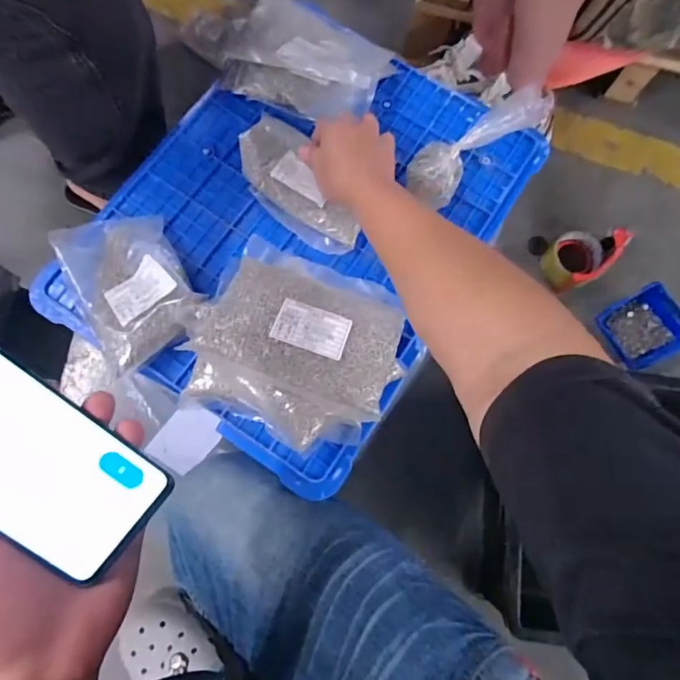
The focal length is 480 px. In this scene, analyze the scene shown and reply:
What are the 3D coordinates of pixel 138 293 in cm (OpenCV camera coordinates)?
(-21.3, -4.9, 50.4)

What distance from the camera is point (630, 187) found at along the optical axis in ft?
2.925

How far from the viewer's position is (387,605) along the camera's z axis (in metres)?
0.429

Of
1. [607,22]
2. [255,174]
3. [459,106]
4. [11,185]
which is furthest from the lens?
[11,185]

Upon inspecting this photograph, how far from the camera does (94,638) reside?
0.264m

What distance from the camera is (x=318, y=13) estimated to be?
2.125ft

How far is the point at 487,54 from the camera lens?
0.832m

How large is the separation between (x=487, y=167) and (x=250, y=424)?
1.387 ft

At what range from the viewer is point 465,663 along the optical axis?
1.361ft

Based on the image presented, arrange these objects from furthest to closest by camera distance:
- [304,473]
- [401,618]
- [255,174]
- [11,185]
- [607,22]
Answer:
[11,185] → [607,22] → [255,174] → [304,473] → [401,618]

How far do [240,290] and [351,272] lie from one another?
0.473 ft

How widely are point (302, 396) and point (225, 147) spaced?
34.5 cm

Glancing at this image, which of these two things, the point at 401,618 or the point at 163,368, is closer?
the point at 401,618

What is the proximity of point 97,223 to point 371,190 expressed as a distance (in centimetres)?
31.9

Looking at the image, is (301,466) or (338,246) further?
(338,246)

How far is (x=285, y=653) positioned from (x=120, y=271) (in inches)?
16.08

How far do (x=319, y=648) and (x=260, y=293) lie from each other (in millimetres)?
320

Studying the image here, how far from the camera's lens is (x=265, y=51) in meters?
0.556

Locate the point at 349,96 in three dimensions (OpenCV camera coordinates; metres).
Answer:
(0.012, -0.294, 0.576)

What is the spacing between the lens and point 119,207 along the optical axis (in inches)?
22.06

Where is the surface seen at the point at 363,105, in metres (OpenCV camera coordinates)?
(0.028, -0.285, 0.580)

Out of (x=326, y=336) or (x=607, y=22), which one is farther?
(x=607, y=22)

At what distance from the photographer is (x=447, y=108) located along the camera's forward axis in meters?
0.610
